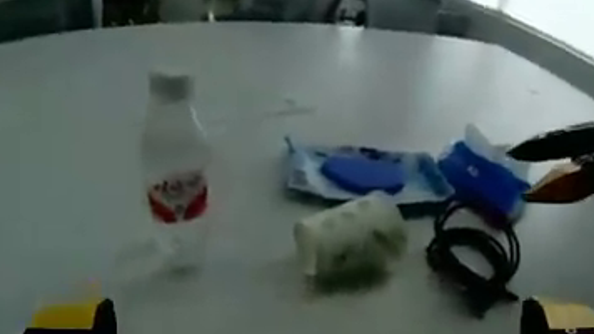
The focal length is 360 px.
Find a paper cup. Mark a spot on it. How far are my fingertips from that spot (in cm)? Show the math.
Where the fingertips would meet: at (327, 273), depth ≈ 12.4 cm
Paper cup: at (349, 234), depth ≈ 29.4 cm
Forward = object depth - fingertip depth = 29.4 - 12.4 = 17.0 cm
Right of the fingertips ≈ 1.5 cm
Down from the fingertips ≈ 3.3 cm
Straight-line distance = √(forward² + right² + down²) = √(17.0² + 1.5² + 3.3²) = 17.4 cm
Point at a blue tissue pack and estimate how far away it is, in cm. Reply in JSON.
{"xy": [486, 181], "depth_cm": 45.9}
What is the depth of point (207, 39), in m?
0.832
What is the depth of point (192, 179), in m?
0.247
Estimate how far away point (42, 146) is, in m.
0.379
